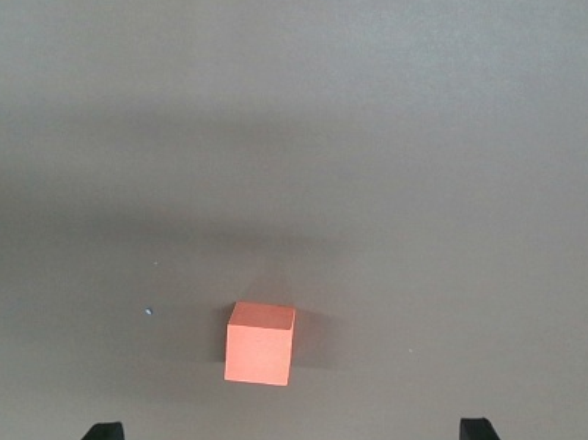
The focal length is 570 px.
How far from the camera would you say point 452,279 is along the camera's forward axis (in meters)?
0.58

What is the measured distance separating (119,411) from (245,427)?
0.14 m

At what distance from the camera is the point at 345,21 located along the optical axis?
52.3cm

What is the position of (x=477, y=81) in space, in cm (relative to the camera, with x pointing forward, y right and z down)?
(52.8, 17.4, -13.2)

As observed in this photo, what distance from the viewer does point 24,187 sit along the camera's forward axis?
0.59 metres

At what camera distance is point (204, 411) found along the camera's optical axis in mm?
639

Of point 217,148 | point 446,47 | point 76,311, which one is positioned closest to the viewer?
point 446,47

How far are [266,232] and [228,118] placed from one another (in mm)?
120

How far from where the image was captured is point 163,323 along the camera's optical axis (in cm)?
61.4

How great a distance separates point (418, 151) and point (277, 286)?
7.85 inches

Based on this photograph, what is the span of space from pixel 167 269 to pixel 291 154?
0.18 metres

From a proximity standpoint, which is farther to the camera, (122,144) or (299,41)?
(122,144)

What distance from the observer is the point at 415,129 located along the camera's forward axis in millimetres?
544

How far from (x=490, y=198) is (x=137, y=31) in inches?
14.80

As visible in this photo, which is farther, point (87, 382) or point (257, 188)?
point (87, 382)

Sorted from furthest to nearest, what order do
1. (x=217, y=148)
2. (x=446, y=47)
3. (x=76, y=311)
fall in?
(x=76, y=311) → (x=217, y=148) → (x=446, y=47)

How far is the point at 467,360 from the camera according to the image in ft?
1.98

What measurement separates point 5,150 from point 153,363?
266mm

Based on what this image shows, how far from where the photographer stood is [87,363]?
63.3 centimetres

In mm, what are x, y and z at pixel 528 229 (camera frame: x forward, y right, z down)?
(561, 238, 10)

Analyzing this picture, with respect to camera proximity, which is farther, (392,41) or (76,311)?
(76,311)

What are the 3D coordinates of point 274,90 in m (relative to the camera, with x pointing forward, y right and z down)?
(0.544, -0.018, -0.124)

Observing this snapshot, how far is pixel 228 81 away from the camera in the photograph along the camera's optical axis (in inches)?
21.47
